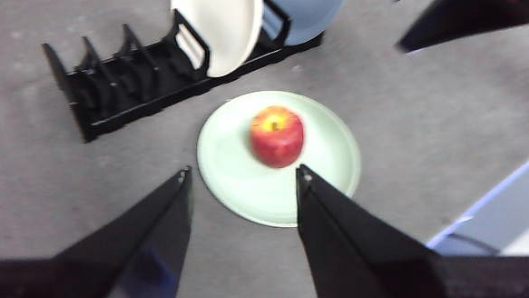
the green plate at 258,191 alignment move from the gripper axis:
2 cm right / 21 cm down
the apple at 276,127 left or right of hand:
Right
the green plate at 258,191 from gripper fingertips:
38 cm
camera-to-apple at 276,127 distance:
49 cm
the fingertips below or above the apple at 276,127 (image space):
Below
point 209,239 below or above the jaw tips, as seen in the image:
Below
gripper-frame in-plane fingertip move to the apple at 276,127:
4 cm right / 14 cm down
